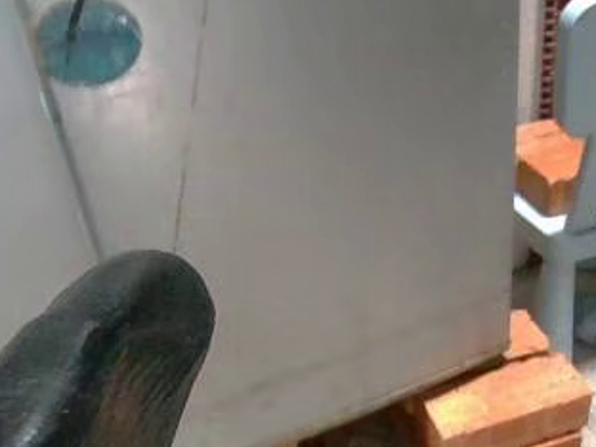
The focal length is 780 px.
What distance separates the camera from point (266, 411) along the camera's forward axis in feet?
2.82

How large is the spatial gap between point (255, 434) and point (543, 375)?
1.210 ft

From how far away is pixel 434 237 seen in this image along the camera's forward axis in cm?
84.4

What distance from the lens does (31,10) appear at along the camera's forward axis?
612mm

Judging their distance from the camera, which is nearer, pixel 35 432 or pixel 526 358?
pixel 35 432

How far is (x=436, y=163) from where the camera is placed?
2.643ft

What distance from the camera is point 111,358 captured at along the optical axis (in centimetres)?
7.6

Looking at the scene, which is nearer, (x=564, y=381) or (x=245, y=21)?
(x=245, y=21)

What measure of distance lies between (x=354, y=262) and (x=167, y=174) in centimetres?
22.6

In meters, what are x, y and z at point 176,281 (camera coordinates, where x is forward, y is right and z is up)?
(0.097, -0.015, -0.007)

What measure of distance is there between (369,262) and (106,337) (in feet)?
2.48

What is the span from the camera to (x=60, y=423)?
0.07 meters

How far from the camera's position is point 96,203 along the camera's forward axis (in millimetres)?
698

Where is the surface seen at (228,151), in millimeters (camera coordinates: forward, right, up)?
(716, -62, 65)

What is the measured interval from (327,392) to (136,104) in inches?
15.69

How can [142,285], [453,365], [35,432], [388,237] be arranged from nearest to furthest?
1. [35,432]
2. [142,285]
3. [388,237]
4. [453,365]

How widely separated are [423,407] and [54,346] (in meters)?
0.91

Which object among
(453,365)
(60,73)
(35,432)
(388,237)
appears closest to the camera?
(35,432)

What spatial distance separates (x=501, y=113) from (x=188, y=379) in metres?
0.76

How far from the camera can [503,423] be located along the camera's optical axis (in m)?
0.90

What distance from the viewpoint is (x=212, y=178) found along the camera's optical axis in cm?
72.2

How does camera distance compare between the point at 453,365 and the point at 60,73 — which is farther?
the point at 453,365

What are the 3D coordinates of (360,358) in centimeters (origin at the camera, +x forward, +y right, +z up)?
(87.5, 7.2, -15.4)
